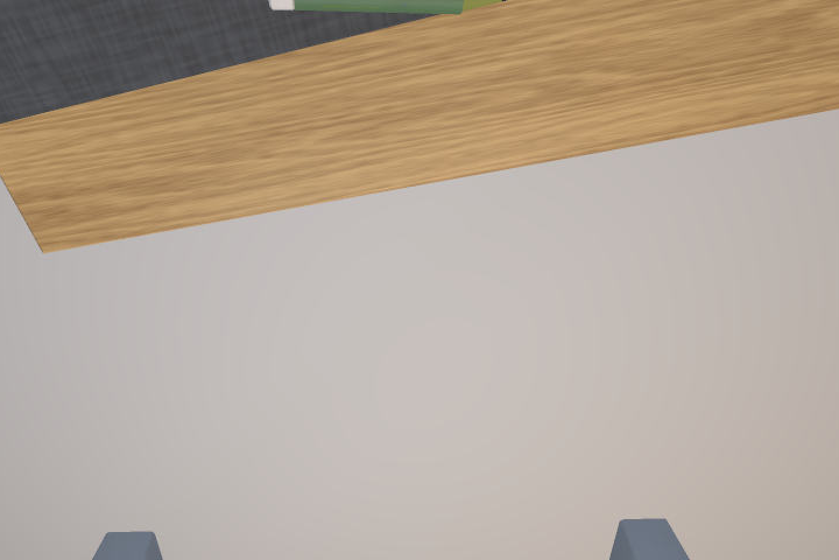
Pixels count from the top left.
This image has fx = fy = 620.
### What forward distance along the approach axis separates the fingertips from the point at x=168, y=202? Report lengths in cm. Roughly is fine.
24

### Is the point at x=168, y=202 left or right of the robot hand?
left

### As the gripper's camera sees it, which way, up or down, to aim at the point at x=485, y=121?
up

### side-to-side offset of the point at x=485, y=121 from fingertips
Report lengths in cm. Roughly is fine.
right: 5

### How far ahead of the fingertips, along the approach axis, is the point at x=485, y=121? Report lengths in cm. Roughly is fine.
25

